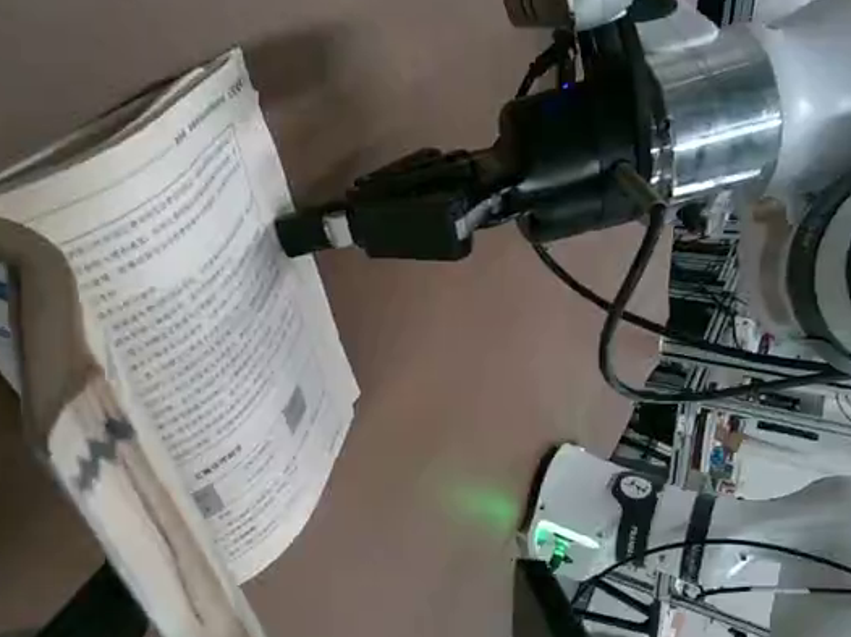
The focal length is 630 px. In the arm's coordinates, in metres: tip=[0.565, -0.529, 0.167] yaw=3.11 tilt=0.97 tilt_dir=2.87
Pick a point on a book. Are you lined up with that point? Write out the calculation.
Book: at (117, 272)
Going straight down, the gripper lands at: (8, 414)
Offset right in the image ≈ 0.038 m
Offset up in the image ≈ 0.054 m
Image right, in the arm's axes = (cos(yaw), sin(yaw)) = (cos(3.11), sin(3.11)) = (-1.000, 0.032)
Image up, in the arm's axes = (-sin(yaw), cos(yaw)) = (-0.032, -1.000)
Move = offset right × image right + offset up × image up = 0.038 × (-1.000, 0.032) + 0.054 × (-0.032, -1.000) = (-0.040, -0.053) m
Goal = tip + move = (0.565, -0.529) + (-0.040, -0.053) = (0.525, -0.582) m
Length of the move = √((-0.040)² + (-0.053)²) = 0.066 m
Lined up (within 0.02 m)? 0.066 ≥ 0.02, so no
